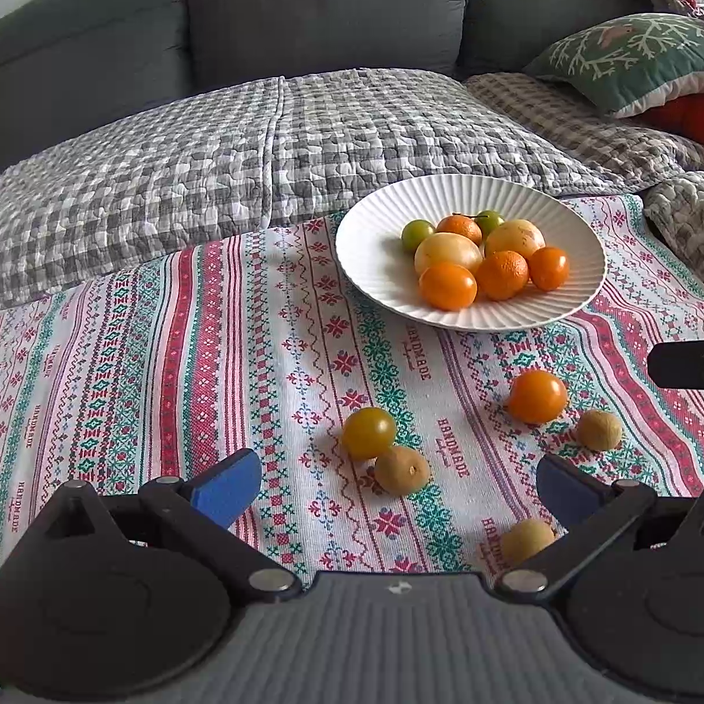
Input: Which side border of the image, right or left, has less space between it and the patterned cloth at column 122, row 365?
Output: Left.
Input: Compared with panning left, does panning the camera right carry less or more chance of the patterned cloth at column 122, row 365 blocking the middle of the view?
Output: Less.
